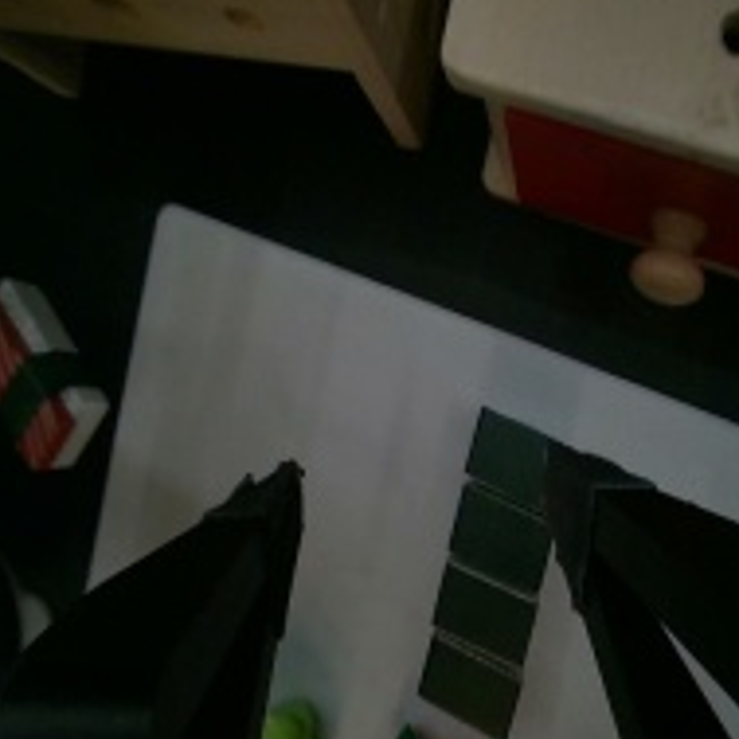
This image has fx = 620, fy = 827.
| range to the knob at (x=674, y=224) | 8 inches |
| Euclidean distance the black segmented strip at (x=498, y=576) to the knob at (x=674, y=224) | 5 inches |
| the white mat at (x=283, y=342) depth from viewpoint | 13 inches |
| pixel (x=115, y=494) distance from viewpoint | 14 inches |
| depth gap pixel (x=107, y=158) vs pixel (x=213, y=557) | 10 inches |
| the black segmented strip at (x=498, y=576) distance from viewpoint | 10 inches |
